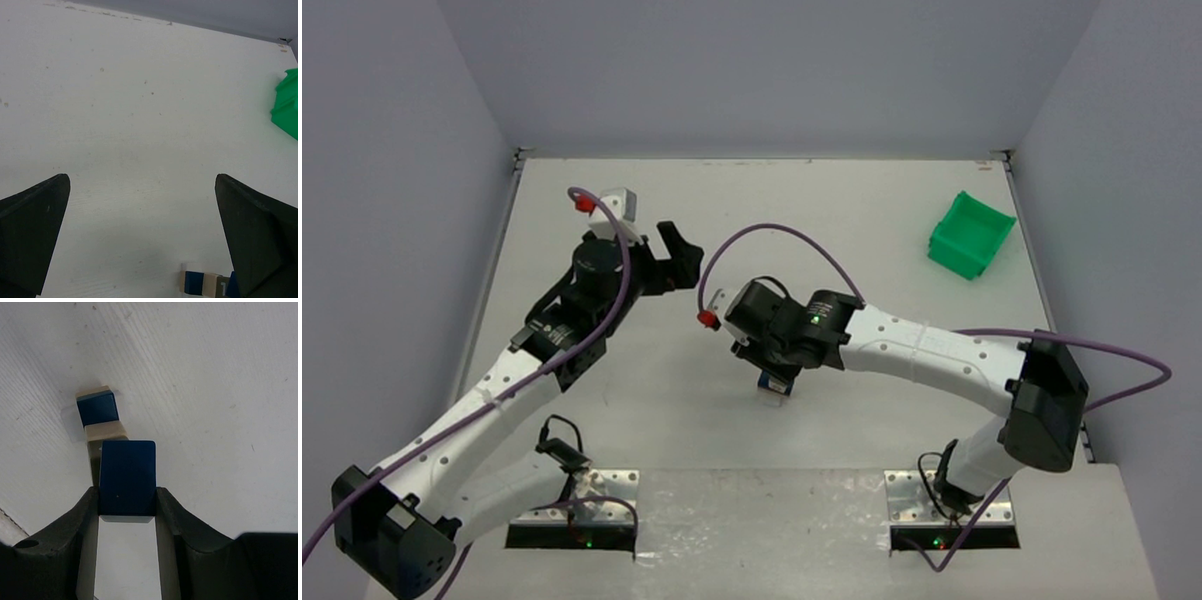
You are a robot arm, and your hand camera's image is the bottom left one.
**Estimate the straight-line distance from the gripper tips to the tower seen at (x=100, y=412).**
roughly 83 mm

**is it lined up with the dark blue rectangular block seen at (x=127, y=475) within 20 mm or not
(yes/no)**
Yes

